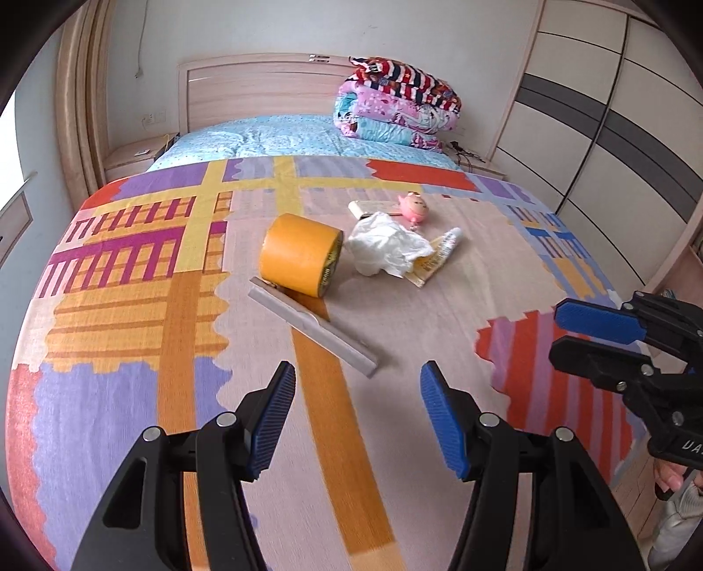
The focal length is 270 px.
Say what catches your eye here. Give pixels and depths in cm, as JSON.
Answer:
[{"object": "bed", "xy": [132, 352], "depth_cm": 12.7}, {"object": "tape roll", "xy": [301, 255], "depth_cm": 15.1}, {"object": "crumpled tissue", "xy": [387, 248], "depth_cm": 18.5}]

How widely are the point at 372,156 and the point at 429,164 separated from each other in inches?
12.79

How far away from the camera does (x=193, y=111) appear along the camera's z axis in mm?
1178

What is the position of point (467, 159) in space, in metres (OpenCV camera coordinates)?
(0.784, -1.021, 1.645)

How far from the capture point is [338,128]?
1382 millimetres

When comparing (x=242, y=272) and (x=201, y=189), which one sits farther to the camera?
(x=201, y=189)

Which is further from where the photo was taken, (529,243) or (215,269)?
(529,243)

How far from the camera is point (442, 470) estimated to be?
0.415 feet

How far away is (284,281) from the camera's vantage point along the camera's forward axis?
0.163 m

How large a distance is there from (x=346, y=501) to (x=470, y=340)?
0.459 ft

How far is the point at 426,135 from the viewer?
133.1 centimetres

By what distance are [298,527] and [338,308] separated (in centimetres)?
13.9

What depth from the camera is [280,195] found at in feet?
0.839

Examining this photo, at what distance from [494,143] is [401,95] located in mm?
1216

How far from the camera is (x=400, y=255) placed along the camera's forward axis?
18.7 cm

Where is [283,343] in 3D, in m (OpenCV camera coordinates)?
(-0.046, 0.026, 0.159)

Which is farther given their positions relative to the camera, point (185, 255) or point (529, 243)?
point (529, 243)

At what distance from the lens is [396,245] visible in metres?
0.185
